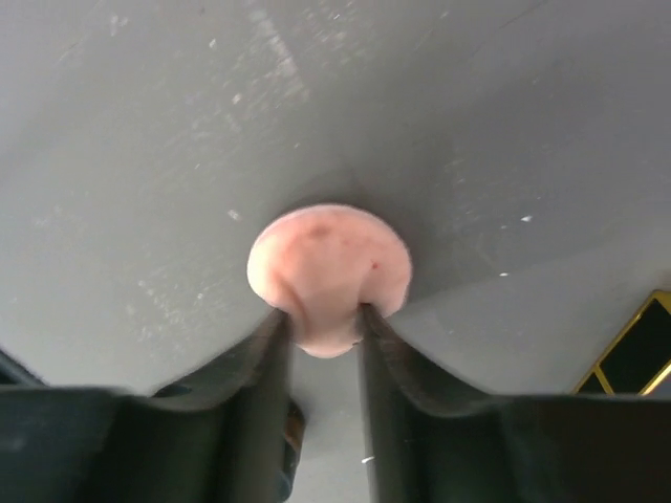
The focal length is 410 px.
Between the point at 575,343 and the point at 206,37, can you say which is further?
the point at 575,343

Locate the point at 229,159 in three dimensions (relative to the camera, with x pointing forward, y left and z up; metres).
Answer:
(0.127, 0.033, 0.029)

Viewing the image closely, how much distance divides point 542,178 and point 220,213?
0.10m

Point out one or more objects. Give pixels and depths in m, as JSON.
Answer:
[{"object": "pink disc", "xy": [328, 262], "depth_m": 0.129}]

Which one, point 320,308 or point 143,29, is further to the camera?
point 320,308

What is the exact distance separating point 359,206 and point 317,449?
0.14m

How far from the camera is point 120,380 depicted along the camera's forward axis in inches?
7.56

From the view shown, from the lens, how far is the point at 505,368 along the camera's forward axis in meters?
0.16

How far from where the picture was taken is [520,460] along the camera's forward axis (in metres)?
0.03

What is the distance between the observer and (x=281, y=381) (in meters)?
0.11

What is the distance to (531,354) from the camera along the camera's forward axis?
6.12 inches

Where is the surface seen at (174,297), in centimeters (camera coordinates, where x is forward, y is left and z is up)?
(16.0, 6.3, -1.6)

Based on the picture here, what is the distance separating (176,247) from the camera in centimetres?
14.7

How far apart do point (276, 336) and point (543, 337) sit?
0.333 feet

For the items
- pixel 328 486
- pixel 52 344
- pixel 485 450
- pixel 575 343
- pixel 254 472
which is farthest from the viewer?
pixel 328 486

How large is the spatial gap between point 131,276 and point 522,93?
14.6cm

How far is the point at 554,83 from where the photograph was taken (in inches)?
4.14

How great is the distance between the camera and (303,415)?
190mm
